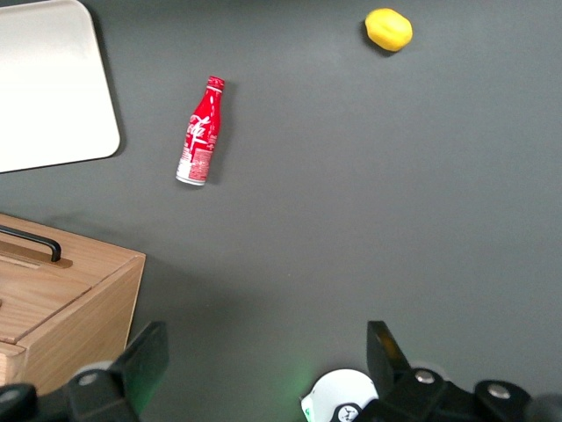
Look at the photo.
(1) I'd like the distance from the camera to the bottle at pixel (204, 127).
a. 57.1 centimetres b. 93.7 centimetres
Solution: a.
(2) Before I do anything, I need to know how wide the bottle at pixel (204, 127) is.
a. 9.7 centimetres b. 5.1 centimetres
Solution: b.
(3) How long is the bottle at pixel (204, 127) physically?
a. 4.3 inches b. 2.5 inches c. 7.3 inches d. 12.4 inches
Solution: c.
